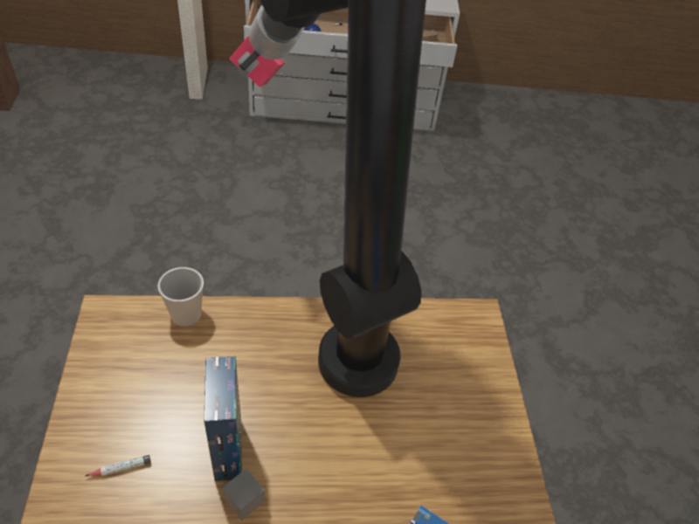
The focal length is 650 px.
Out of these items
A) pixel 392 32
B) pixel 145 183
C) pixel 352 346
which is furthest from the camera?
pixel 145 183

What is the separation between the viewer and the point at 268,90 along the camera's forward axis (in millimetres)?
2700

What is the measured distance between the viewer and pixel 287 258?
7.492 ft

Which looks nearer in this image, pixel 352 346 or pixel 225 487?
pixel 225 487

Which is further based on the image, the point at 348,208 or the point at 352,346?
the point at 352,346

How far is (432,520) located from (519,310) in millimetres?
1438

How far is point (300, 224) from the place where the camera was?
2.400 metres

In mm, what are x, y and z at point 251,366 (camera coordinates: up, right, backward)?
(-167, -157, -1037)

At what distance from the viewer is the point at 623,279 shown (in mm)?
2345

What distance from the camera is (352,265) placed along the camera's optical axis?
2.780 feet

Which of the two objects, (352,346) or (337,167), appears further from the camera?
(337,167)

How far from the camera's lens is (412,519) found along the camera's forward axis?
86.1cm

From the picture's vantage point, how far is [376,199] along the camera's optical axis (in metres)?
0.763

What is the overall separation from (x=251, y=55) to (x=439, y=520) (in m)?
0.683

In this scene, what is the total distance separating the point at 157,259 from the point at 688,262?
1936 millimetres

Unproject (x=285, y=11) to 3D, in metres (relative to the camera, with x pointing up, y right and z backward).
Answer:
(0.281, -0.072, -0.730)

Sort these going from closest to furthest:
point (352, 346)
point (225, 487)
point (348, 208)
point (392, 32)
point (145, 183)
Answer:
point (392, 32) < point (348, 208) < point (225, 487) < point (352, 346) < point (145, 183)

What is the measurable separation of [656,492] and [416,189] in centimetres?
134.3

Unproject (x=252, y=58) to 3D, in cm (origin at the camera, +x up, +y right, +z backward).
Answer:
(28.3, -13.5, -90.5)

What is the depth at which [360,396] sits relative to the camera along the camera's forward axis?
1.008 meters

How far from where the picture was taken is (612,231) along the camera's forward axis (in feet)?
8.230

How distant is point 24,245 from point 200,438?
5.210ft

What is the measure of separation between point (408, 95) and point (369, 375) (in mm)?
475
